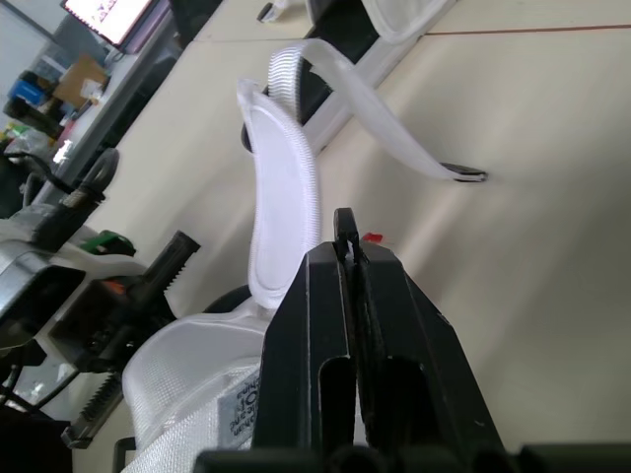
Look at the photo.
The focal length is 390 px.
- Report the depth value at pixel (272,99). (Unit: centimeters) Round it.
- 13 cm
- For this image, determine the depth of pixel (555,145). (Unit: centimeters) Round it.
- 17 cm
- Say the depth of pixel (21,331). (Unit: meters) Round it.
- 0.15 m
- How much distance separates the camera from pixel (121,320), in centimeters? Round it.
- 18 cm
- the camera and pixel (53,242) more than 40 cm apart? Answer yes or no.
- no
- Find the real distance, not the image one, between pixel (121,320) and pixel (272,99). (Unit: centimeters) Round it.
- 13 cm
